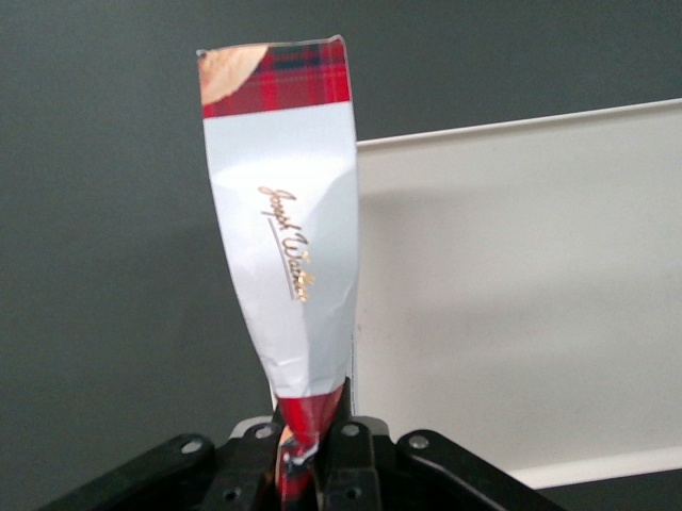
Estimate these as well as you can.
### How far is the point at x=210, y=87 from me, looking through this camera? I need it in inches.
It's roughly 3.9in from the lens.

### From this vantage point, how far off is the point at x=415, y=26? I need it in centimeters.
Maybe 29.0cm.

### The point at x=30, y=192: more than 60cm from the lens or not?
No

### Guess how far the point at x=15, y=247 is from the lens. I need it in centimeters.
About 29.6cm.

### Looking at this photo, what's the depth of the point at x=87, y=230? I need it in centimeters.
Maybe 29.6cm.

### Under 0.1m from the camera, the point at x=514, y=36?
No

